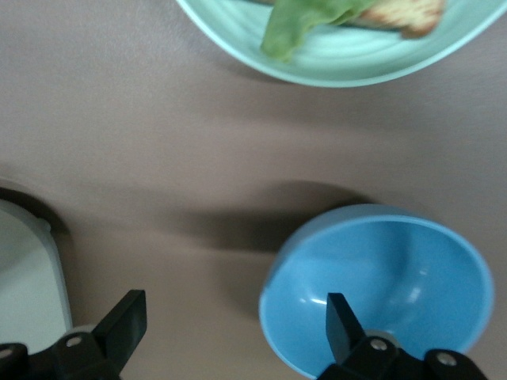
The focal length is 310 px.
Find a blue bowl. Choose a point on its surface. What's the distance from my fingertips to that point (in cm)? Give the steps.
Where the fingertips would meet: at (236, 309), depth ≈ 16.4 cm
Blue bowl: at (414, 281), depth ≈ 22.3 cm
Forward = object depth - fingertip depth = 22.3 - 16.4 = 5.9 cm
Right of the fingertips ≈ 12.6 cm
Down from the fingertips ≈ 0.2 cm
Straight-line distance = sqrt(forward^2 + right^2 + down^2) = sqrt(5.9^2 + 12.6^2 + 0.2^2) = 13.9 cm
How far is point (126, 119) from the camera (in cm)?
19.9
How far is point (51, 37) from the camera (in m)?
0.181
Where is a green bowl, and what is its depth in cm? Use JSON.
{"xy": [338, 55], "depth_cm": 17.0}
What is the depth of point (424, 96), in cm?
18.6
